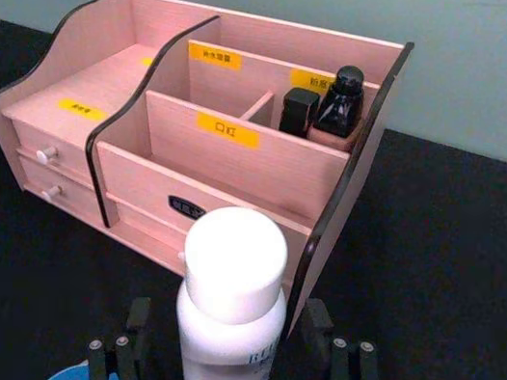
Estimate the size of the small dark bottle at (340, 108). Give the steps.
Real size ≈ 4.1 cm
Edges: (329, 132), (359, 69)
Size in pixels = √((359 − 329)² + (132 − 69)²) = 70 px
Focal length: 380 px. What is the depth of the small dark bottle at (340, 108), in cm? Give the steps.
Distance = focal length × real size ÷ size in pixels = 380 × 4.1 ÷ 70 = 22.3 cm
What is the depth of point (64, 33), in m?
0.34
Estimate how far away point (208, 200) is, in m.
0.23
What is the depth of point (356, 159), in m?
0.22
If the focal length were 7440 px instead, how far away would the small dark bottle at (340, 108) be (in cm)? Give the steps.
Distance = focal length × real size ÷ size in pixels = 7440 × 4.1 ÷ 70 = 435.8 cm
